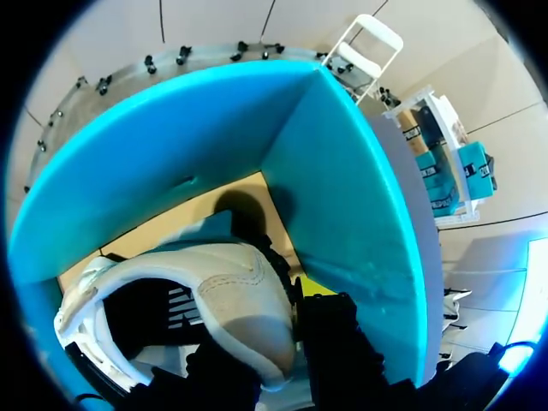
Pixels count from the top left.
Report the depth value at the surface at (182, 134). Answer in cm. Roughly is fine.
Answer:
7
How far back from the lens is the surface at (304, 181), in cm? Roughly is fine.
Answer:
11
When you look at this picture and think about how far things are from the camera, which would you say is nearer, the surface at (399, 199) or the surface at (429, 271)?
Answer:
surface at (399, 199)
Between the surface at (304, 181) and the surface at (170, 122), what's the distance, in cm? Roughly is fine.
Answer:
8
